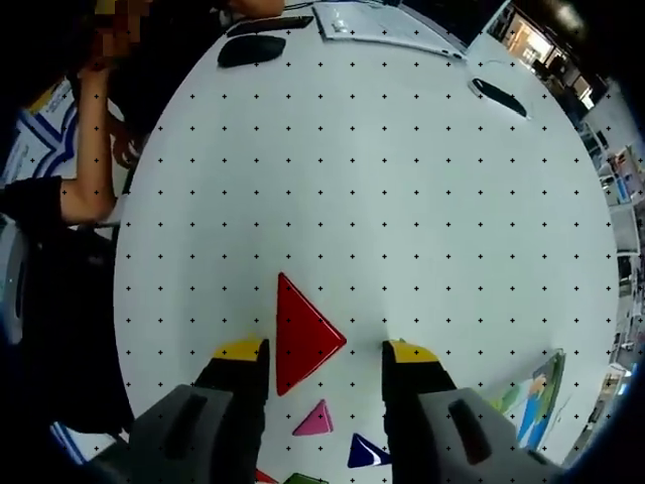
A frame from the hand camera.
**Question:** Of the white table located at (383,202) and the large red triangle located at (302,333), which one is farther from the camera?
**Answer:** Probably the white table.

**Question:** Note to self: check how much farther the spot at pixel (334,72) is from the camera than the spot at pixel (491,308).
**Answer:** About 2.4 inches.

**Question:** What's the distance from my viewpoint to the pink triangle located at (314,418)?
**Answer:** Estimated at 4.2 inches.

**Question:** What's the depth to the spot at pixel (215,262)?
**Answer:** 5.2 inches.

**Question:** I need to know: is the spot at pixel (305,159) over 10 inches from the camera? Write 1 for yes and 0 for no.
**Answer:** 0

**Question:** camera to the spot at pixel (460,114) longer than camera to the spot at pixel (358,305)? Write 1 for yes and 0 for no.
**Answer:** 1

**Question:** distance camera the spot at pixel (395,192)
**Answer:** I'd say 5.7 inches.

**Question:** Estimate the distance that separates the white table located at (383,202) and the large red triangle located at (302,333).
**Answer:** Around 4.0 inches, point to point.

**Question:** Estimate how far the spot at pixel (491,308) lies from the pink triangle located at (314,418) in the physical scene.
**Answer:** Straight line: 6.0 inches.

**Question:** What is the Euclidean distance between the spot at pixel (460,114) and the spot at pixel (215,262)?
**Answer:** Estimated: 11.1 inches.

